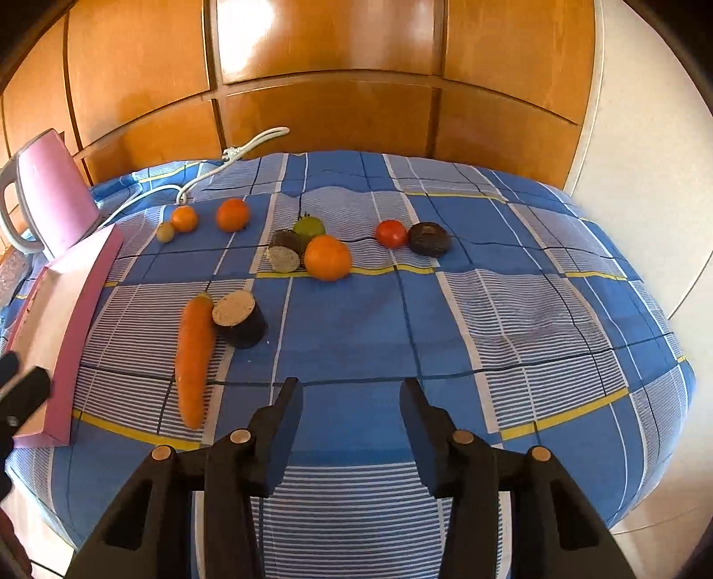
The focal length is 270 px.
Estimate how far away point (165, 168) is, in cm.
39.5
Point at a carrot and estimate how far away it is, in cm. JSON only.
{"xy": [193, 356], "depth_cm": 15.5}
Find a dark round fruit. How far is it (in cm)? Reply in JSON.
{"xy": [429, 239], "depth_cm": 24.4}
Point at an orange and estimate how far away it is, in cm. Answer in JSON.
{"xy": [328, 257], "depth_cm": 21.4}
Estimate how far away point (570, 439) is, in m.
0.129
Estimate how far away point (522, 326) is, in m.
0.195
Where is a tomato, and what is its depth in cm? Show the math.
Pixel: (391, 233)
Edge pixels: (375, 238), (406, 230)
Size in pixels = √((406 − 375)² + (238 − 230)²) = 32 px
Real size ≈ 3.1 cm
Distance = focal length × real size / size in pixels = 270 × 3.1 / 32 = 26.2 cm
